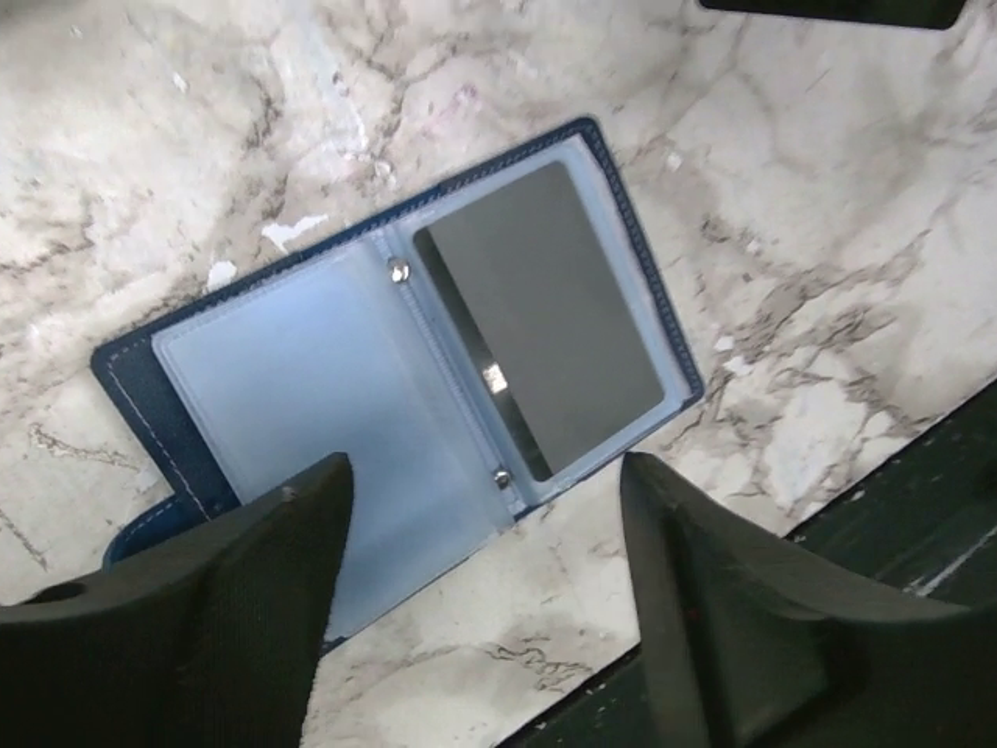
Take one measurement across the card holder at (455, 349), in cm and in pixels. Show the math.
True span: about 17.8 cm
Opposite edges: (112, 546), (659, 281)
Apparent span = sqrt((659 - 112)^2 + (546 - 281)^2) = 608 px
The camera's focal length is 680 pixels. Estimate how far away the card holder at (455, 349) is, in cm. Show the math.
Distance = focal length * true span / apparent span = 680 * 17.8 / 608 = 19.9 cm
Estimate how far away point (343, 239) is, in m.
0.187
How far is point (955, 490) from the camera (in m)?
0.311
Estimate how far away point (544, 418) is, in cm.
21.1
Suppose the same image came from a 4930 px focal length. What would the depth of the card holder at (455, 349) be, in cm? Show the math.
Distance = focal length * true span / apparent span = 4930 * 17.8 / 608 = 144.3 cm
